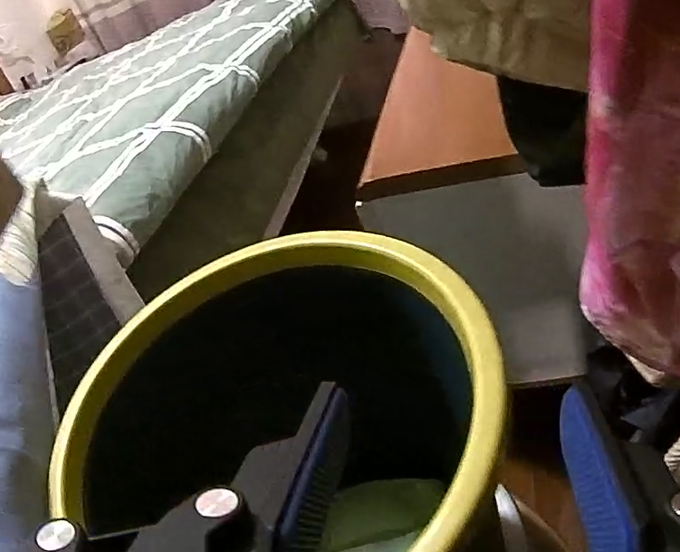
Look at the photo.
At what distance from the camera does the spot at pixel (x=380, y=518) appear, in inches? About 14.3 in from the camera.
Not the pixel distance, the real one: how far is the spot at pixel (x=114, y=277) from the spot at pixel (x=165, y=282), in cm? They're about 34.2 cm apart.
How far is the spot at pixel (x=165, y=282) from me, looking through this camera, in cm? The depth is 92.4 cm.
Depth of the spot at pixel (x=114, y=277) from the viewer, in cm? Looks like 58.5 cm.
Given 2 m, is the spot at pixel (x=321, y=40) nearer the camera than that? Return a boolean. True
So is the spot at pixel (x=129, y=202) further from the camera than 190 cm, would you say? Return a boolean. False
